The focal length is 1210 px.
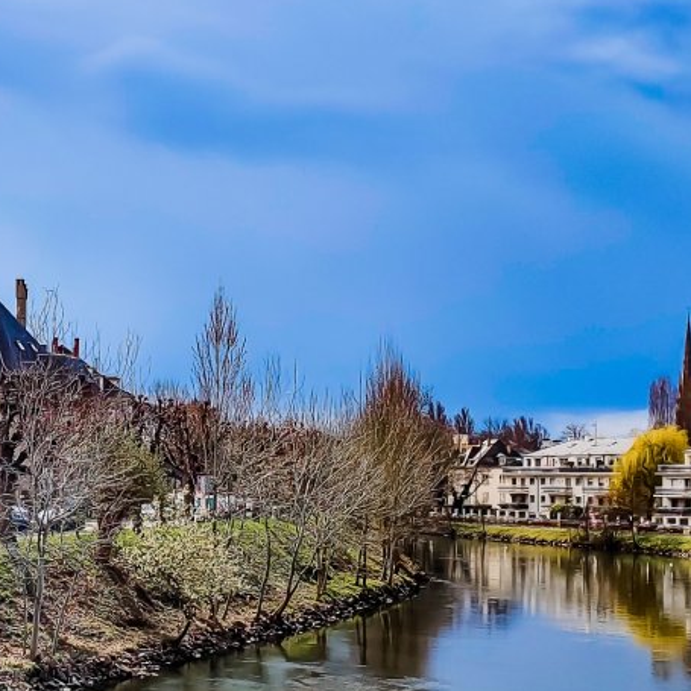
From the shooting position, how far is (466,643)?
138 ft

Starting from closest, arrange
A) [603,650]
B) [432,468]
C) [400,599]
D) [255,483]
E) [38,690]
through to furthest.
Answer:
[38,690] → [603,650] → [255,483] → [400,599] → [432,468]

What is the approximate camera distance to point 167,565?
127 ft

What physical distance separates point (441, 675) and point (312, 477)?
1347 cm

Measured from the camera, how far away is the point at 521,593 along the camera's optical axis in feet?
206

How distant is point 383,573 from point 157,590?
2294 centimetres

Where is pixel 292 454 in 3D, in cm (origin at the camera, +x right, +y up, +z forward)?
(-227, -467, 5128)

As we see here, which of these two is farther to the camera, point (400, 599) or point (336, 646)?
point (400, 599)

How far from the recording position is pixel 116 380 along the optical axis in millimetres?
51960

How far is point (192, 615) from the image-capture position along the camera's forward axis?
128 feet

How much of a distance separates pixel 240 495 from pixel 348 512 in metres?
4.61

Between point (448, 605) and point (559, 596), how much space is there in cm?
836

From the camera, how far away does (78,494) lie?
33.1 m

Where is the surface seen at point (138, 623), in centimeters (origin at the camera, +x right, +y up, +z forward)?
(-653, -881, 3734)

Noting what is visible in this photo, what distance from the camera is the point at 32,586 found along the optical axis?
3512cm

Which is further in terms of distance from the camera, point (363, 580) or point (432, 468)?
point (432, 468)

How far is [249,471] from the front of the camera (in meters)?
49.8

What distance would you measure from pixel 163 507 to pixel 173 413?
49.9ft

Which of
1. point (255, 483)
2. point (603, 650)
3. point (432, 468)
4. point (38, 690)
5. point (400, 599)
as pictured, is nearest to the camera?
point (38, 690)

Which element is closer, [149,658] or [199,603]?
[149,658]

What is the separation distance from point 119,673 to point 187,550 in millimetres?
6805

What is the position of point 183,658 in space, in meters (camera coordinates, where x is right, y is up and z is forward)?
(-4.97, -9.60, 36.18)

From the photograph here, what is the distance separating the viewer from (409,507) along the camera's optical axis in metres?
58.7
